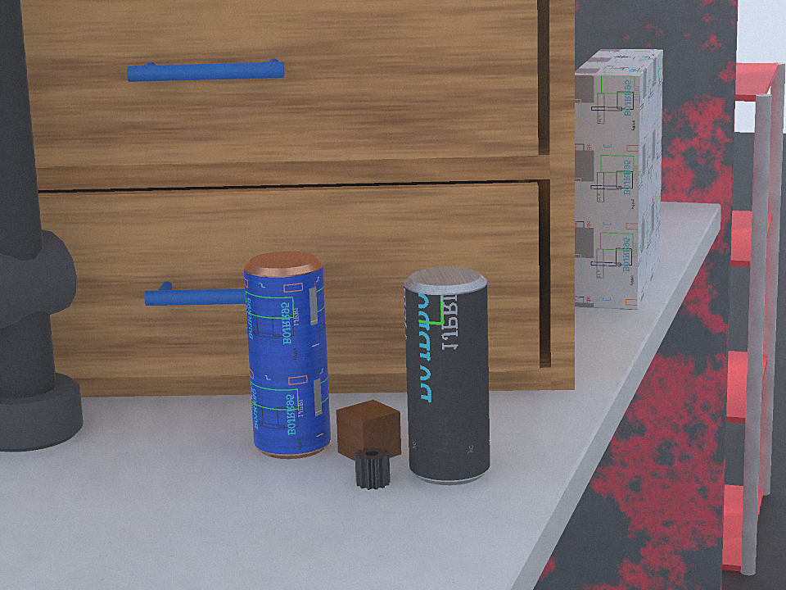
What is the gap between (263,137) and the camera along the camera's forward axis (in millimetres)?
1150

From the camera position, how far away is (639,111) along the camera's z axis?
4.427 ft

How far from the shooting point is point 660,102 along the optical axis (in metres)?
1.486

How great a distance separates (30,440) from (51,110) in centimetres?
23.6

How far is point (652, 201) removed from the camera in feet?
4.814

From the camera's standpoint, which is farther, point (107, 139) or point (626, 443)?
point (626, 443)

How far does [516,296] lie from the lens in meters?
1.175

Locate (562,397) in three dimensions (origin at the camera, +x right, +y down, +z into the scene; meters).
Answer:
(0.126, 0.076, 1.191)

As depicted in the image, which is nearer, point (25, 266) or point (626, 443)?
point (25, 266)

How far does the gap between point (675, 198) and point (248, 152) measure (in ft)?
2.490

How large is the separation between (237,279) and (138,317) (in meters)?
0.080

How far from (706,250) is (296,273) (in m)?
0.734

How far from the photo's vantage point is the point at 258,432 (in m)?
1.092

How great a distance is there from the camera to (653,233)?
148.5cm

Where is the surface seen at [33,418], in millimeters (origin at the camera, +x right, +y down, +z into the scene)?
(-249, 85, 1110)

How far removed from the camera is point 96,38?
3.725 feet

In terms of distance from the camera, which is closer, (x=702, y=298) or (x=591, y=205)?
(x=591, y=205)
